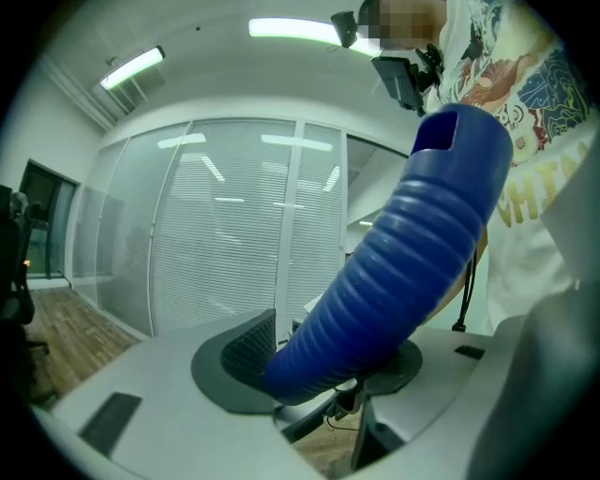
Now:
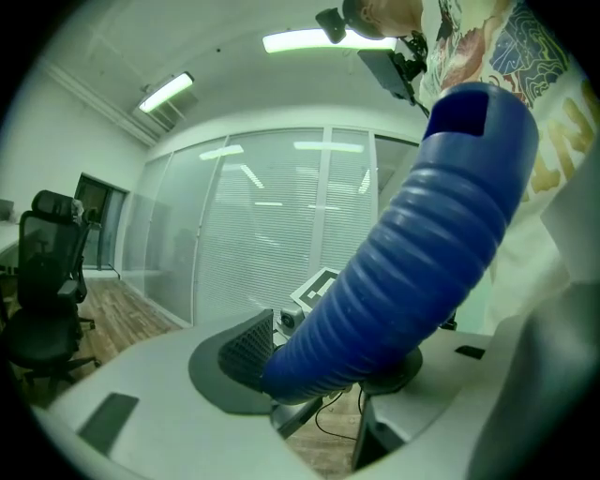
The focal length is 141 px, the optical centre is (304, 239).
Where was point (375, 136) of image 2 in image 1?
[347, 136]
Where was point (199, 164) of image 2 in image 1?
[156, 153]
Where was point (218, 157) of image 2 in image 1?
[178, 146]
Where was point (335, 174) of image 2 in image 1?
[304, 172]
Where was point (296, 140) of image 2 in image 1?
[264, 132]
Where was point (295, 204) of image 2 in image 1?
[259, 201]
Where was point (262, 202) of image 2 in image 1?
[223, 198]
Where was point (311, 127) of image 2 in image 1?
[283, 119]
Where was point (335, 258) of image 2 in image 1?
[302, 257]
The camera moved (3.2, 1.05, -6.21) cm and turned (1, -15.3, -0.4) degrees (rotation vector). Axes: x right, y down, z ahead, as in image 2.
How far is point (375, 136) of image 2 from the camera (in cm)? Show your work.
Same point in image 1: (347, 136)
Lens distortion: too large to triangulate
Depth: about 121.8 cm
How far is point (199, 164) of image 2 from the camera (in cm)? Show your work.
Same point in image 1: (156, 153)
Lens distortion: too large to triangulate
Depth: about 146.8 cm
